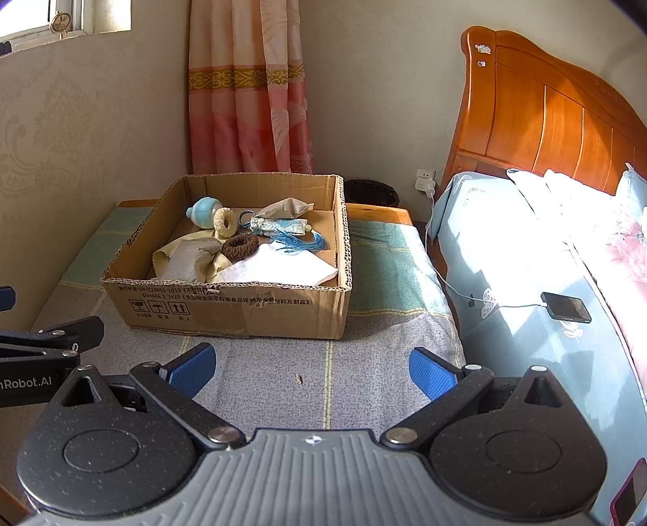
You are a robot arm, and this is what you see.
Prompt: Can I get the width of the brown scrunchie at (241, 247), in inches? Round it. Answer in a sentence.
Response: The real width of the brown scrunchie at (241, 247) is roughly 2 in.

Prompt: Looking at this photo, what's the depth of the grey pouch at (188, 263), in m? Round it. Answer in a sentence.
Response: The depth of the grey pouch at (188, 263) is 0.32 m.

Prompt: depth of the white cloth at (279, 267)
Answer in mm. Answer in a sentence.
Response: The white cloth at (279, 267) has a depth from the camera of 349 mm.

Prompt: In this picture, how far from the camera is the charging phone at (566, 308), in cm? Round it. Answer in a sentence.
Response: Along the camera's viewing axis, the charging phone at (566, 308) is 50 cm out.

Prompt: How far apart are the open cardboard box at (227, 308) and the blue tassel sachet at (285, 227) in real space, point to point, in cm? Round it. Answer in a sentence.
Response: A string stretched from the open cardboard box at (227, 308) to the blue tassel sachet at (285, 227) would measure 16 cm.

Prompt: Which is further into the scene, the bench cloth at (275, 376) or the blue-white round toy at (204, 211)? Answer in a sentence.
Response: In this photo, of the bench cloth at (275, 376) and the blue-white round toy at (204, 211), the more distant one is the blue-white round toy.

